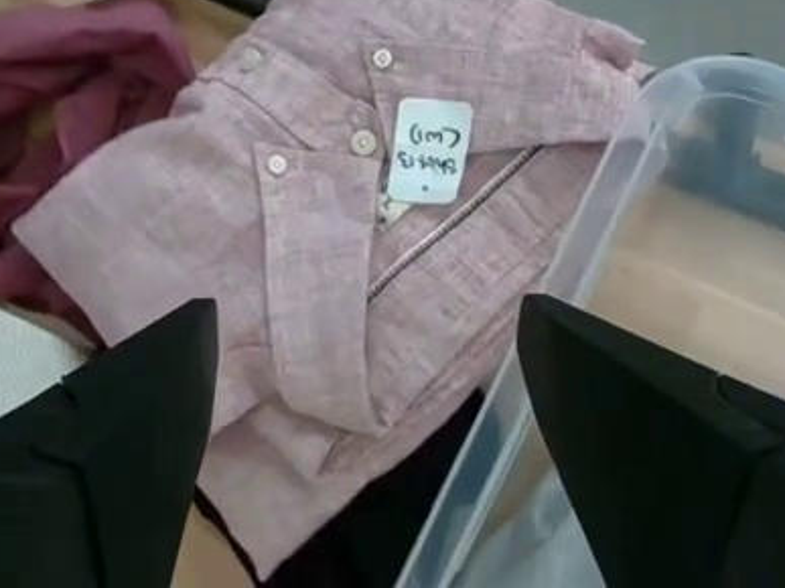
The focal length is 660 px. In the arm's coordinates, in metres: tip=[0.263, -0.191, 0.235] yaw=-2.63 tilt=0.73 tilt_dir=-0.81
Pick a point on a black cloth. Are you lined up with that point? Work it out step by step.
Black cloth: at (345, 538)
Going straight down, the gripper lands at: (443, 410)
Error right in the picture: about -0.050 m
Error up in the picture: about -0.056 m
Picture right, in the arm's axes = (cos(yaw), sin(yaw)) = (cos(-2.63), sin(-2.63)) = (-0.872, -0.490)
Picture up, in the arm's axes = (-sin(yaw), cos(yaw)) = (0.490, -0.872)
Move = error right * picture right + error up * picture up = -0.050 * (-0.872, -0.490) + (-0.056) * (0.490, -0.872) = (0.016, 0.073) m
New position = tip + move = (0.263, -0.191) + (0.016, 0.073) = (0.279, -0.118) m
Distance to move = sqrt(0.016^2 + 0.073^2) = 0.075 m
Lined up (within 0.02 m)? 0.075 >= 0.02, so no
